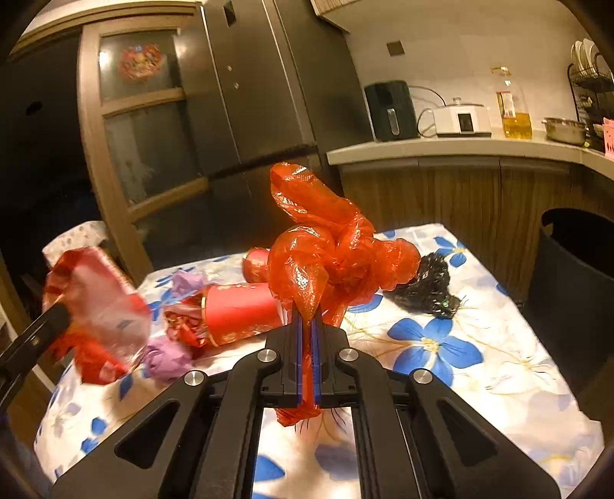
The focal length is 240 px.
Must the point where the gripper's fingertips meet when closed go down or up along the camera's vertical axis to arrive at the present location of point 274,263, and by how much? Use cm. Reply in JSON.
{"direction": "up", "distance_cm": 3.0}

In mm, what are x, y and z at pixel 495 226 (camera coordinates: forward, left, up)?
(613, -649, 85)

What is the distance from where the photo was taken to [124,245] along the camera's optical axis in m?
0.907

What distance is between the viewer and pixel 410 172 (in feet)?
2.388

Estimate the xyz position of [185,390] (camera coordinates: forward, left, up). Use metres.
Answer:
(0.056, 0.036, -0.042)

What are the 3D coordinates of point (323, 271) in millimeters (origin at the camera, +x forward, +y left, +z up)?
(116, -9, -10)

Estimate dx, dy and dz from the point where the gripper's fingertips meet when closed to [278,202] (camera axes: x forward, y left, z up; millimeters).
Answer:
(15, 17, 67)

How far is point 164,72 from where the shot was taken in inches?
36.63

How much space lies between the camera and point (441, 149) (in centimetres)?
61.3

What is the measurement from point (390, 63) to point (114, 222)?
5.396ft

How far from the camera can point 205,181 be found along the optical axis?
49.06 inches

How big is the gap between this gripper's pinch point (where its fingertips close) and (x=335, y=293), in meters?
0.021

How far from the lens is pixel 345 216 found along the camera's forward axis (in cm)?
13.6

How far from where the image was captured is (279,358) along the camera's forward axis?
0.076 meters

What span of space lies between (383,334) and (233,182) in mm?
1045

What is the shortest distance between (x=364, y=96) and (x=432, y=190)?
2.651 feet

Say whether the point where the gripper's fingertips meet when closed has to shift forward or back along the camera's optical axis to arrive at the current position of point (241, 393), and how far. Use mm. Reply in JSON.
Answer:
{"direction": "back", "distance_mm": 71}

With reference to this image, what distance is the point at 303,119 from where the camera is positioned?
749 millimetres

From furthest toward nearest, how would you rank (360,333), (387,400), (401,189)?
1. (401,189)
2. (360,333)
3. (387,400)

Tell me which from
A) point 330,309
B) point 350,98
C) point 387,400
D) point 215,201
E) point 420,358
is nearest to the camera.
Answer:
point 387,400

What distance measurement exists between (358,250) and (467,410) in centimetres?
9.4

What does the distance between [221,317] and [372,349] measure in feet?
0.515

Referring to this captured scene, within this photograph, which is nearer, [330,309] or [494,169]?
[330,309]

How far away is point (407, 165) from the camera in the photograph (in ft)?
2.362

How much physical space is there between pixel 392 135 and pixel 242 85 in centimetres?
68.2

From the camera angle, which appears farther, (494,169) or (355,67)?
(355,67)

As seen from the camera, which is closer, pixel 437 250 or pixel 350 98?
pixel 437 250
